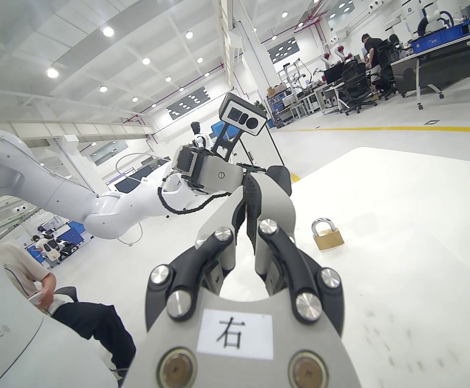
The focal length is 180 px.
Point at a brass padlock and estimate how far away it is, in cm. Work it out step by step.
Pixel: (327, 239)
Edges: (314, 238), (336, 228)
Apparent size = √((336 − 314)² + (238 − 228)²) = 24 px
Actual size ≈ 4.2 cm
Distance from the camera = focal length × actual size ÷ apparent size = 180 × 4.2 ÷ 24 = 31.5 cm
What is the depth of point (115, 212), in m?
0.42
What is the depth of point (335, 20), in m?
5.32
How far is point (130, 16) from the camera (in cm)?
289.9
